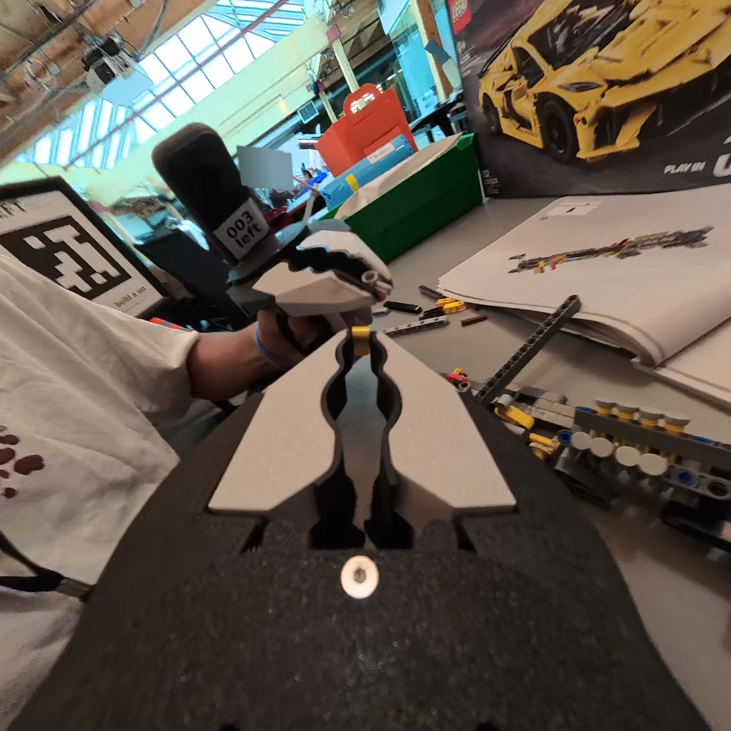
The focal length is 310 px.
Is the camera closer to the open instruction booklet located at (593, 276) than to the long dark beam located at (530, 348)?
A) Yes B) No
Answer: B) No
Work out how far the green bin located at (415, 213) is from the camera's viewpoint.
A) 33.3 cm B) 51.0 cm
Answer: B) 51.0 cm
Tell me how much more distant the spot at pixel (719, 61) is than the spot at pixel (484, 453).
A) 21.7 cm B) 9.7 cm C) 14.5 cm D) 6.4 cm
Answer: C) 14.5 cm
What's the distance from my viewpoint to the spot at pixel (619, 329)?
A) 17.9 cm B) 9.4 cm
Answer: A) 17.9 cm
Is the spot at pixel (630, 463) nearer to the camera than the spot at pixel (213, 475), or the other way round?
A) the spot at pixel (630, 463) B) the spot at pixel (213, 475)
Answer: B) the spot at pixel (213, 475)
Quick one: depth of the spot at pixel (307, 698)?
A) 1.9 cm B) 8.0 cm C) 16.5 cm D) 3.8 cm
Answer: D) 3.8 cm
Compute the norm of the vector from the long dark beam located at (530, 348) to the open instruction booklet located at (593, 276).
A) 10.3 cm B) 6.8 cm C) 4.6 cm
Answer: A) 10.3 cm
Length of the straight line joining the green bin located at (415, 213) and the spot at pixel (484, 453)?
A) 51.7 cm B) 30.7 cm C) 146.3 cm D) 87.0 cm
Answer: A) 51.7 cm
